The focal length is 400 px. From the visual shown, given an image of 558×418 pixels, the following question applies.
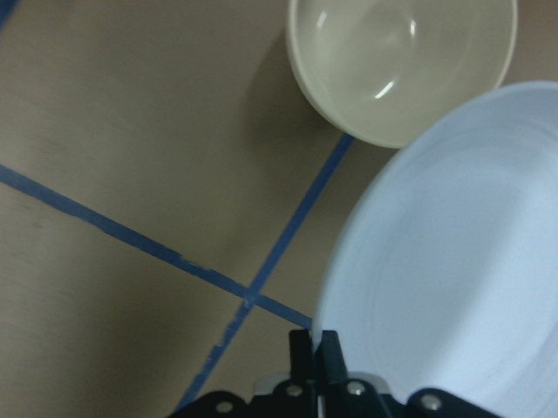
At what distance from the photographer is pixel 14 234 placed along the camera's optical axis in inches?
9.89

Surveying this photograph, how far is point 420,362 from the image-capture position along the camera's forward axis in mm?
195

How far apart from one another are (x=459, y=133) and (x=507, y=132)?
0.02 meters

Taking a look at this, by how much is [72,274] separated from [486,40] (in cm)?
32.6

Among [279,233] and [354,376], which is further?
[279,233]

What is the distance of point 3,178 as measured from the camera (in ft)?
0.80

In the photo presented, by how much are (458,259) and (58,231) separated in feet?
0.77

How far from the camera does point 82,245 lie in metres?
0.26

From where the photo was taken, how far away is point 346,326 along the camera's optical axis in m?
0.18

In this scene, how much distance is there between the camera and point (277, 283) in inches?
11.93

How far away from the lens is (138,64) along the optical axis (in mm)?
253

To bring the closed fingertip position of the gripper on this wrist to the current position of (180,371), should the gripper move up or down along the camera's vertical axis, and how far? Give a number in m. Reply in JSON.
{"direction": "down", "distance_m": 0.061}

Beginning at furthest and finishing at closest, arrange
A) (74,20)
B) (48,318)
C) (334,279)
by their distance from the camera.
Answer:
(48,318), (74,20), (334,279)

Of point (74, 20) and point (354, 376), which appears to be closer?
point (354, 376)

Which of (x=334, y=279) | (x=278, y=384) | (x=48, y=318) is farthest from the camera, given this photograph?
(x=48, y=318)

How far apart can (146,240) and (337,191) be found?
14.1cm

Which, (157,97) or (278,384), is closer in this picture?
(278,384)

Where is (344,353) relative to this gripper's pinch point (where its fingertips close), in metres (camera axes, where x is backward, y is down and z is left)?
(-0.022, 0.008, -0.016)

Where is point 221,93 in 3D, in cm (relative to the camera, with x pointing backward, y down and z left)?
(-26.8, -7.6, 4.0)

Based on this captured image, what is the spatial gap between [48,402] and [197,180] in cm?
18.4

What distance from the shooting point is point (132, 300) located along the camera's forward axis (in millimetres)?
278

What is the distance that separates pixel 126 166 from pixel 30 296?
0.10 meters

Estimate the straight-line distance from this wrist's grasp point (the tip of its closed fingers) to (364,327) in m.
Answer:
0.04

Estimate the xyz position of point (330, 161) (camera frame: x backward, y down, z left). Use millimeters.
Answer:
(-296, -34, -35)

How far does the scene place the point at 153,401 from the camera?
0.29 meters

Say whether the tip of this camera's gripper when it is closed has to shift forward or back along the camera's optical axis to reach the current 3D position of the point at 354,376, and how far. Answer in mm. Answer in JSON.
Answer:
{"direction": "back", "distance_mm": 38}

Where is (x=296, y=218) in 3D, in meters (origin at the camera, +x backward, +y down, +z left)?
(-0.298, 0.007, -0.010)
